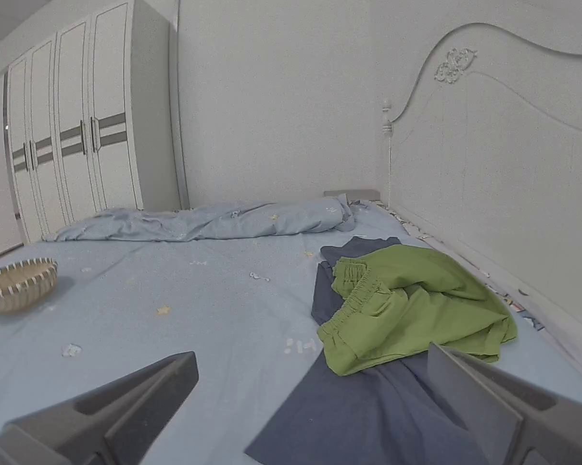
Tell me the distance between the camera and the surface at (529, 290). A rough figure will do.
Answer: 36 cm
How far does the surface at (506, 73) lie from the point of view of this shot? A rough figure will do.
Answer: 36 cm
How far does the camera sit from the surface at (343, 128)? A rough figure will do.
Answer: 177 cm
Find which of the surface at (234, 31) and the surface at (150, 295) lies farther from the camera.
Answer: the surface at (234, 31)
